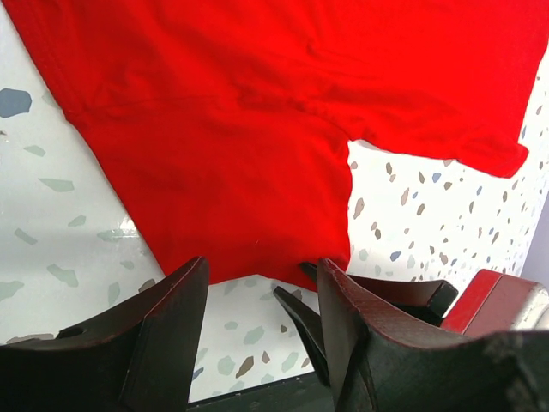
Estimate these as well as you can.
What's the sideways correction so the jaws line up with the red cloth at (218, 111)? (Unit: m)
left 0.029 meters
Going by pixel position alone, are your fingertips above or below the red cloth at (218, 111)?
below
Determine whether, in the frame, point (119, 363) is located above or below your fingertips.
below
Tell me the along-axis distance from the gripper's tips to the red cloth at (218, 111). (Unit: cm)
about 10.1 centimeters
